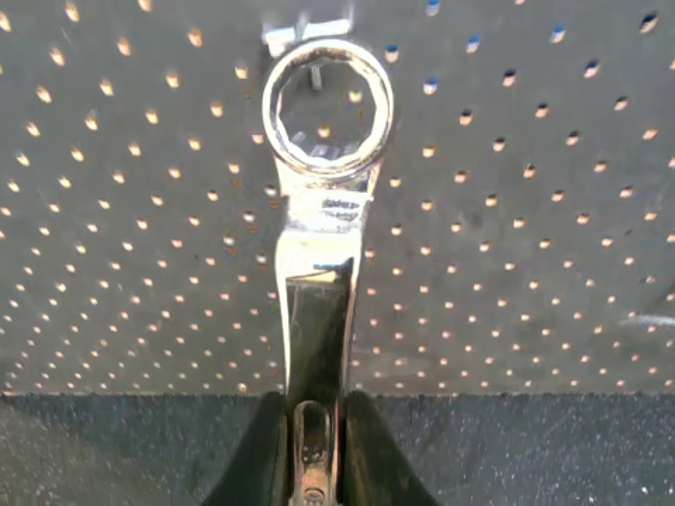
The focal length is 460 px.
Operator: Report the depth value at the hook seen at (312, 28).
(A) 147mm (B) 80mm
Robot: (A)
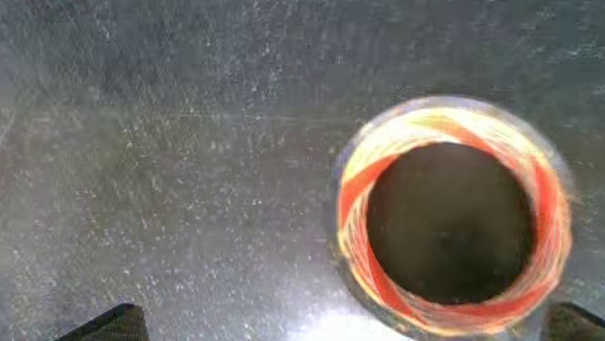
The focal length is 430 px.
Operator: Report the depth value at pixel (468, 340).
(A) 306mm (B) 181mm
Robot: (B)
